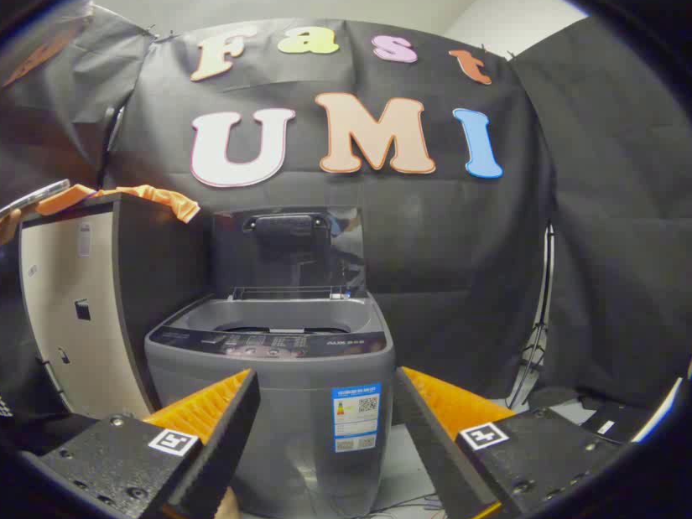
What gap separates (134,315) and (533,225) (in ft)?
3.549

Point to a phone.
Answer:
(20,204)

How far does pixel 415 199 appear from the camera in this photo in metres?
0.710

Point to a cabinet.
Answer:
[76, 310]

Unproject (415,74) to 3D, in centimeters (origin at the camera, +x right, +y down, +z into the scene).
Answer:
(24.7, -71.4, 70.1)

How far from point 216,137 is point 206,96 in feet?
0.700

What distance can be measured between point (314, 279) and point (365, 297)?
125 mm

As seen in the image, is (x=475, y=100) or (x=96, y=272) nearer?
(x=96, y=272)

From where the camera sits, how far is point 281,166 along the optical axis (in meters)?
0.658

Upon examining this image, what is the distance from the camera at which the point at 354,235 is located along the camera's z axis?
0.616 metres

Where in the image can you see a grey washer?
(273, 419)

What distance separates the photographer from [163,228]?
41.9 cm

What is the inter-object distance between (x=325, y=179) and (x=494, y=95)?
2.573 feet

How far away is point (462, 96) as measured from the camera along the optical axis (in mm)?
723

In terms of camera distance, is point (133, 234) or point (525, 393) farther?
point (525, 393)

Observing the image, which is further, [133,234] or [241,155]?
[241,155]

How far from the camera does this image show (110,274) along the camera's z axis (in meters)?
0.290

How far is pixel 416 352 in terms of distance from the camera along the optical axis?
0.738 metres

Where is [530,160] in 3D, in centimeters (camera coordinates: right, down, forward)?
(65.4, -39.7, 74.6)

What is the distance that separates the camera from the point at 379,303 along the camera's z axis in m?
0.704
